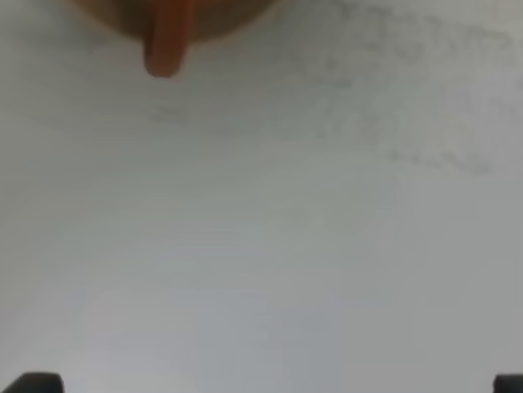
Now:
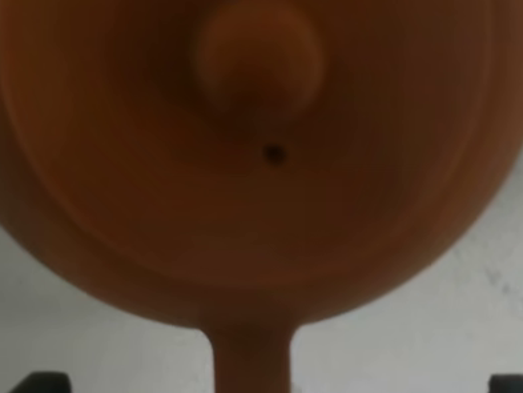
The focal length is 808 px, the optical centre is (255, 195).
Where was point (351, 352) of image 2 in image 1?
[199, 92]
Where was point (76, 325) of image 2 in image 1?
[46, 56]
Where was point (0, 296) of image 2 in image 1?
[5, 32]
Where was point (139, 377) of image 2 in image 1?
[78, 92]
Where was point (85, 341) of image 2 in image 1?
[50, 66]
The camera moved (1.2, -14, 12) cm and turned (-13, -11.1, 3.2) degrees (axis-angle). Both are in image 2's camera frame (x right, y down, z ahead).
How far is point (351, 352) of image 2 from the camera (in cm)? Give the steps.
Same point in image 1: (199, 92)
Lens distortion: small
Without the rotation = (199, 92) rotated by (13, 11.1, -3.2) degrees = (347, -106)
Shift in y = -106 - 352 = -458 px
Pixels from centre = -106 - 195 = -301 px
Depth = (focal length · move down - pixels from centre · move ahead) / shift = (808 · (-14) - (-301) · 12) / (-458) = (-11312 - (-3612)) / (-458) = -7700 / (-458) = 16.8 cm
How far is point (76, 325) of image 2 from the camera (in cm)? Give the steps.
Same point in image 1: (46, 56)
Lens distortion: small
Without the rotation = (46, 56) rotated by (13, 11.1, -3.2) degrees = (186, -128)
Shift in y = -128 - 325 = -453 px
Pixels from centre = -128 - 195 = -323 px
Depth = (focal length · move down - pixels from centre · move ahead) / shift = (808 · (-14) - (-323) · 12) / (-453) = (-11312 - (-3876)) / (-453) = -7436 / (-453) = 16.4 cm
